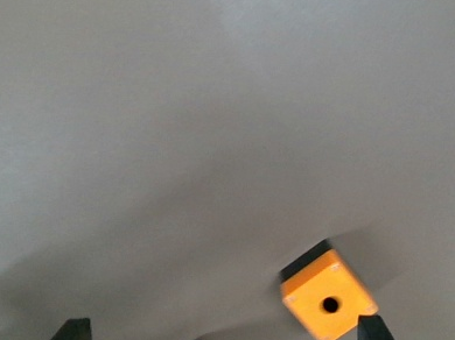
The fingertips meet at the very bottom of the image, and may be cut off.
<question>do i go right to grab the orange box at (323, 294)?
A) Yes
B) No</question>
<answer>A</answer>
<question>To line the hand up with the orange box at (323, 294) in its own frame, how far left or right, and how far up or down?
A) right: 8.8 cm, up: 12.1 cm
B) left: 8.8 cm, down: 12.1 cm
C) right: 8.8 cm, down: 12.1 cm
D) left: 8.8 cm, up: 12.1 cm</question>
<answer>C</answer>
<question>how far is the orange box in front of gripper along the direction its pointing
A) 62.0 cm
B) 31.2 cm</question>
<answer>B</answer>
